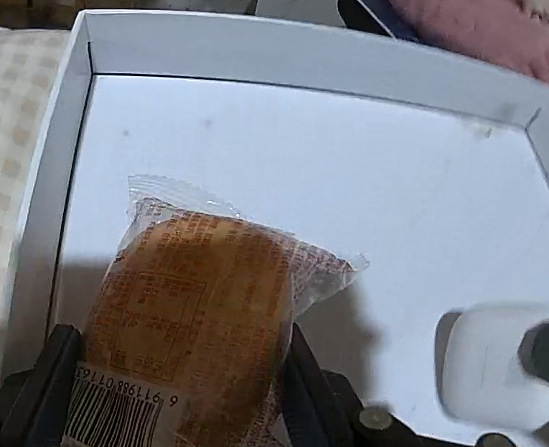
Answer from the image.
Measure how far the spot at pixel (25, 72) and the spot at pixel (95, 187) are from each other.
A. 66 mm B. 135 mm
A

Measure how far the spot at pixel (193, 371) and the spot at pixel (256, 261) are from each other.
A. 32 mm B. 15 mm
A

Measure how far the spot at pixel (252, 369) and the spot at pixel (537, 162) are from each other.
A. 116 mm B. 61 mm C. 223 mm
C

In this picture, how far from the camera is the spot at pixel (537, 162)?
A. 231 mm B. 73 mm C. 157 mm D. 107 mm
A

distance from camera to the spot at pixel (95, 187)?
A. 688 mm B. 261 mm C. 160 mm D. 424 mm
C

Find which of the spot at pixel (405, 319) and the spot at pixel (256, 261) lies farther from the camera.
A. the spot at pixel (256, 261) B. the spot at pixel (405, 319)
B

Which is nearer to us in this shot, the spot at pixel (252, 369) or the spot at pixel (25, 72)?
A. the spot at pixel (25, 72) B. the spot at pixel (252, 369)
B

